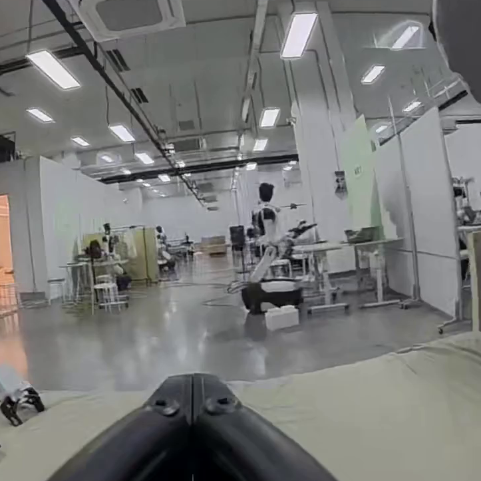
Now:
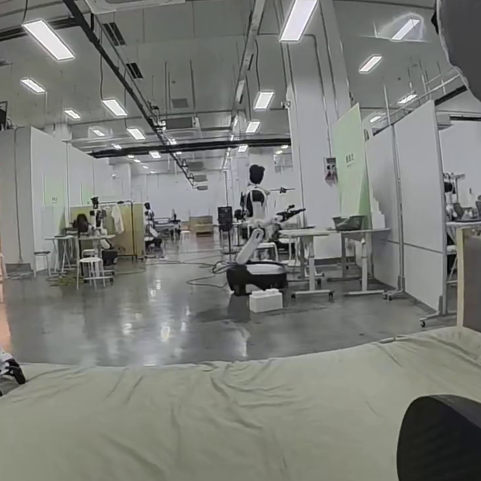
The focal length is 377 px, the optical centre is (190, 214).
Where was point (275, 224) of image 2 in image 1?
[288, 241]
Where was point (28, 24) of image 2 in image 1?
[33, 55]
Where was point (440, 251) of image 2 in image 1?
[453, 257]
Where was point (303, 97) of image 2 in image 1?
[308, 112]
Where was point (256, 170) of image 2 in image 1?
[265, 188]
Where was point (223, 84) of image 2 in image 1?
[229, 104]
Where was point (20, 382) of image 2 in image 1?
[40, 410]
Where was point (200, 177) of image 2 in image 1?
[210, 198]
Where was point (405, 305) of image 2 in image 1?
[421, 313]
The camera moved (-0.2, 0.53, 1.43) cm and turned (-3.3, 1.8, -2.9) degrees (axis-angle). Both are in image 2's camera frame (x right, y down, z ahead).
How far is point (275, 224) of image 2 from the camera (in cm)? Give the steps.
Match in image 1: (288, 241)
Lens distortion: small
With the camera's turn undone = (288, 241) rotated by (3.3, -1.8, 2.9) degrees = (274, 224)
Disparity in x = 274 − 275 = -1 px, too small to triangulate
Depth by eye ≈ 430.8 cm
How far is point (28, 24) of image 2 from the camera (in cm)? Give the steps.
Match in image 1: (33, 55)
Lens distortion: too large to triangulate
Depth by eye ≈ 392.3 cm
